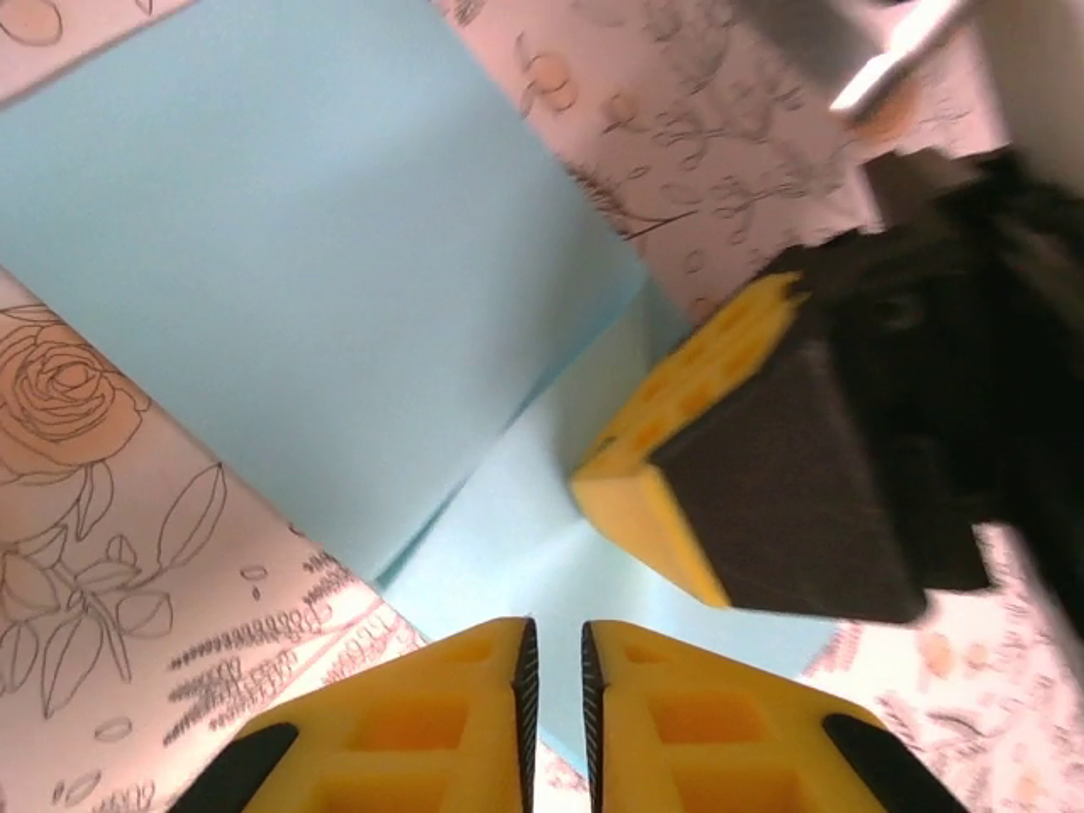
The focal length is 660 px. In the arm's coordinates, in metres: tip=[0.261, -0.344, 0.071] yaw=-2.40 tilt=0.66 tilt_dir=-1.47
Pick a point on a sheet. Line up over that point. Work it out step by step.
Sheet: at (288, 254)
Where the gripper would land: (455, 581)
Gap right in the image ≈ -0.033 m
Gap up in the image ≈ 0.067 m
Image right, in the arm's axes = (cos(yaw), sin(yaw)) = (cos(-2.40), sin(-2.40)) = (-0.737, -0.675)
Image up, in the arm's axes = (-sin(yaw), cos(yaw)) = (0.675, -0.737)
Move = gap right × image right + gap up × image up = -0.033 × (-0.737, -0.675) + 0.067 × (0.675, -0.737) = (0.070, -0.027) m
Goal = tip + move = (0.261, -0.344) + (0.070, -0.027) = (0.331, -0.371) m
Length of the move = √(0.070² + (-0.027)²) = 0.075 m
Lined up to begin with (within 0.02 m)? 0.075 ≥ 0.02, so no
